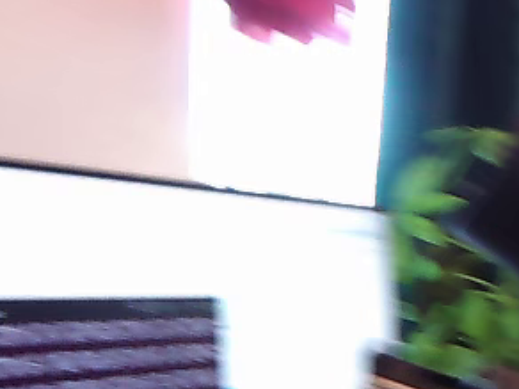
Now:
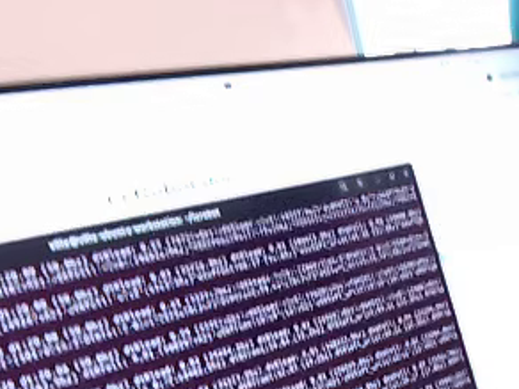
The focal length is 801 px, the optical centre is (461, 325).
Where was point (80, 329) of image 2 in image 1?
out of view
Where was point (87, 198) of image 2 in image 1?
out of view
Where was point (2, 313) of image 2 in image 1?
out of view
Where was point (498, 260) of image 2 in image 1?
out of view
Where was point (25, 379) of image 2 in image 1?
out of view
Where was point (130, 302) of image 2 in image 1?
out of view
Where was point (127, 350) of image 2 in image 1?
out of view
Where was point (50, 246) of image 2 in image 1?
out of view
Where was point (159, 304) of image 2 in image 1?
out of view
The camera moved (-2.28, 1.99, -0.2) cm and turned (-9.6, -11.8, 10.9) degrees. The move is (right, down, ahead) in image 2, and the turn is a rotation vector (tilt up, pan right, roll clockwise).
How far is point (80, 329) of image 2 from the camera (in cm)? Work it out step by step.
Match in image 1: out of view, so can't triangulate
Estimated depth ≈ 36.7 cm
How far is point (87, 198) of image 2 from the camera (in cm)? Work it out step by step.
Match in image 1: out of view, so can't triangulate
Estimated depth ≈ 37.7 cm
